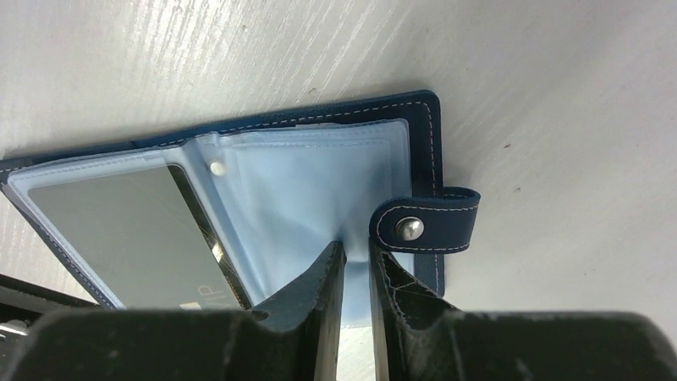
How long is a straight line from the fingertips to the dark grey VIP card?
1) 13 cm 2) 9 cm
2)
